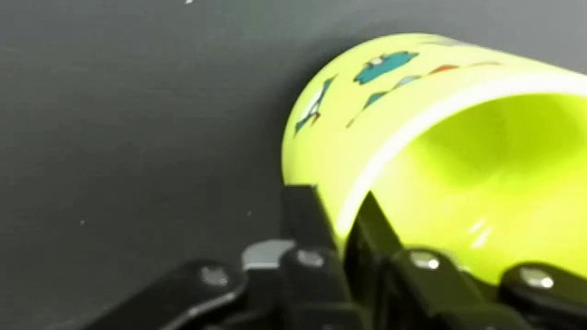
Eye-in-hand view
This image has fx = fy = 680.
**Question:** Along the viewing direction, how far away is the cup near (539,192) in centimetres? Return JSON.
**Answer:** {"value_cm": 22.3}

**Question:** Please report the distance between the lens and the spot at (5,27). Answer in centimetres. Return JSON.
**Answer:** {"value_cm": 23.2}

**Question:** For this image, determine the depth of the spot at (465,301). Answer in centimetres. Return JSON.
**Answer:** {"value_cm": 11.6}

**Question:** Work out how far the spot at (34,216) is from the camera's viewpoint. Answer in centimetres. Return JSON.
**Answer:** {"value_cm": 25.8}

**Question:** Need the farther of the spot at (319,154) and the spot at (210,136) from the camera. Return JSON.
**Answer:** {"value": "spot at (210,136)"}

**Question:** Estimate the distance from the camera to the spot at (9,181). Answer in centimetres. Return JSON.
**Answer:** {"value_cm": 25.2}

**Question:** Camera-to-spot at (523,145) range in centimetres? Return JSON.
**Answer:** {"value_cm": 23.0}

